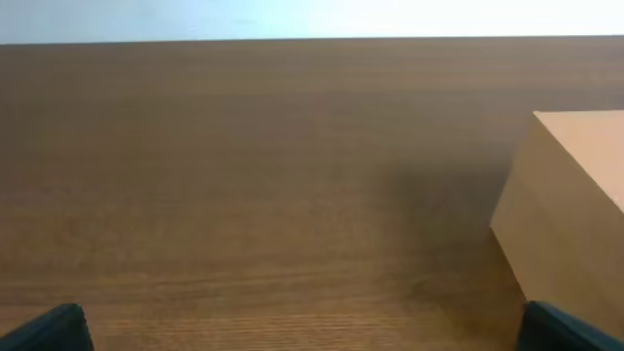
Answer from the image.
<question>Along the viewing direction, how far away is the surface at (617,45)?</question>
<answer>59.6 centimetres.</answer>
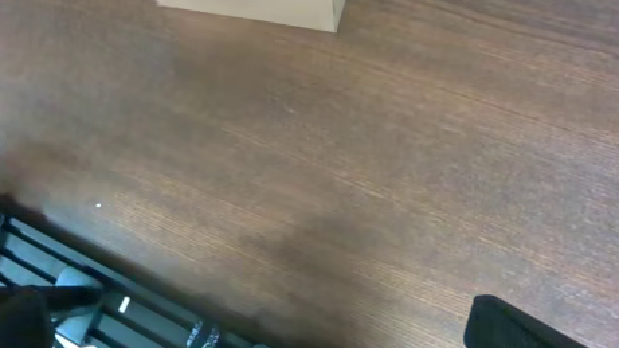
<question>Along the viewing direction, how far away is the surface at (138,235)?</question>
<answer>37.9 centimetres.</answer>
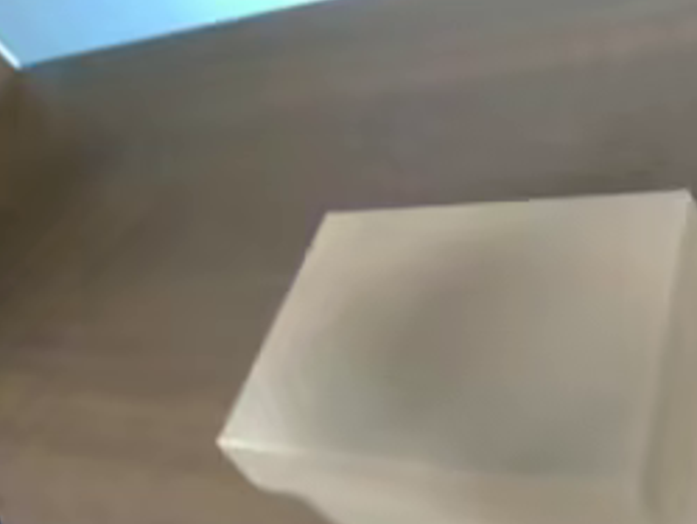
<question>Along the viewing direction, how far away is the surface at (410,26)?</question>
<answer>75.5 centimetres.</answer>
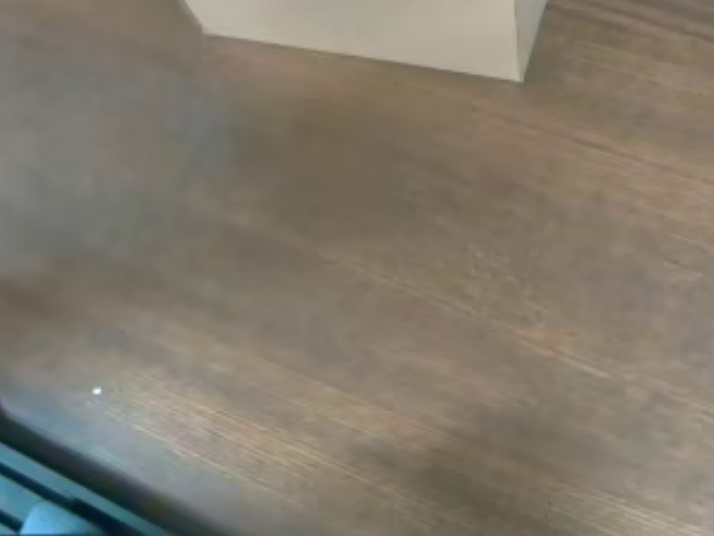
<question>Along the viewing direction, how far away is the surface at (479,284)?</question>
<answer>38.0 centimetres.</answer>
